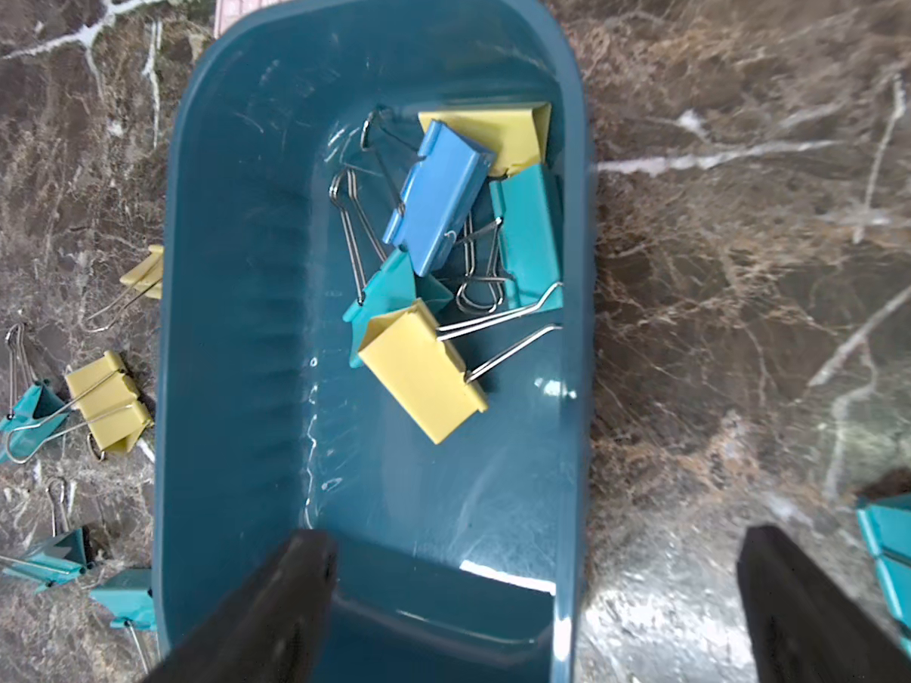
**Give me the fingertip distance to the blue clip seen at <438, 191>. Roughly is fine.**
14cm

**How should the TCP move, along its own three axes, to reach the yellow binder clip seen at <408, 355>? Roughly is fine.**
Left by 5cm; down by 3cm; forward by 10cm

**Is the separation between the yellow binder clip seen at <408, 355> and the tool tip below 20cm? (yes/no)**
Yes

